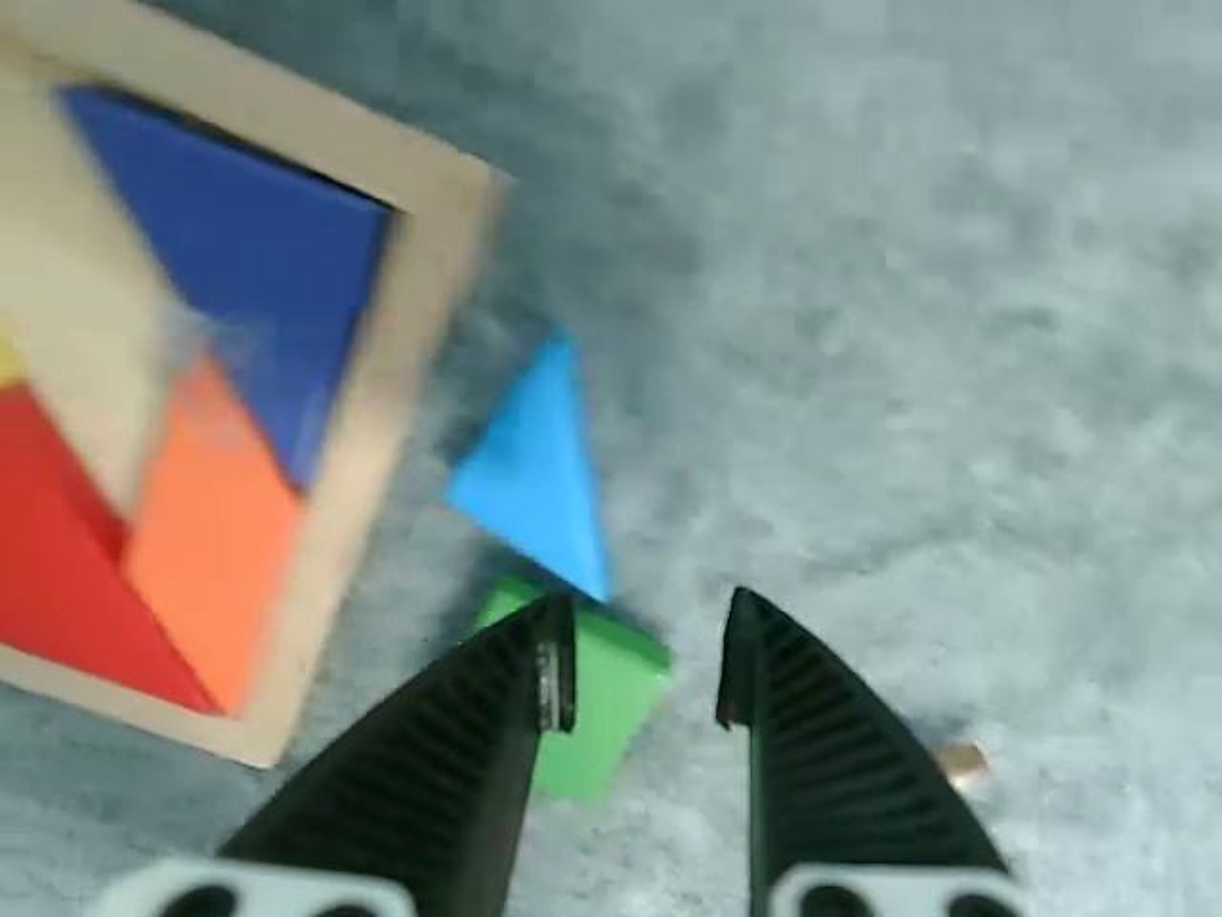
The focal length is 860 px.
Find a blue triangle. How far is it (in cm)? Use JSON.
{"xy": [524, 482], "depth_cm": 14.1}
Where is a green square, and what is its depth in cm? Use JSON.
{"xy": [621, 660], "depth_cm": 15.4}
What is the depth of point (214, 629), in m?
0.15
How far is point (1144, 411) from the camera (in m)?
0.14
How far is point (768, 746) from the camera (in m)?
0.10
